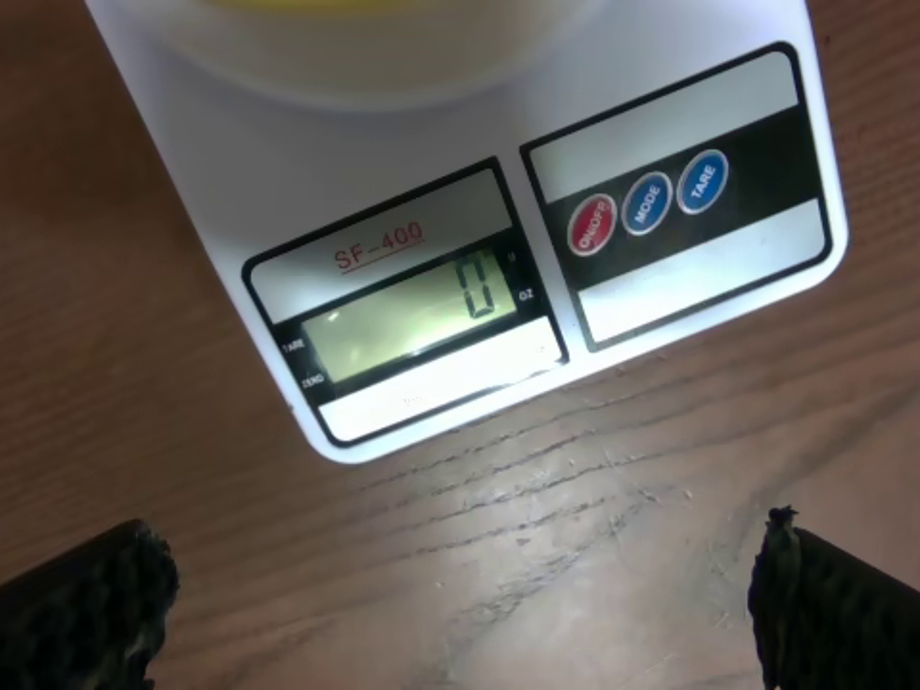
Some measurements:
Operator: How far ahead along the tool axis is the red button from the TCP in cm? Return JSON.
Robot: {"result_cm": 8.0}
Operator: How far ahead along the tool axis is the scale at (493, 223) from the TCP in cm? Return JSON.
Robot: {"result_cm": 7.9}
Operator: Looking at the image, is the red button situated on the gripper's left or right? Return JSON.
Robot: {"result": "right"}
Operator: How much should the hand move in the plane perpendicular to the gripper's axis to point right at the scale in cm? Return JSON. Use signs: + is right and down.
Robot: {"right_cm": 0.7, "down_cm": -3.2}
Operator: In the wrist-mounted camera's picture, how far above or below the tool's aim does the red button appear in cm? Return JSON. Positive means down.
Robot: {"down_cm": -3.2}
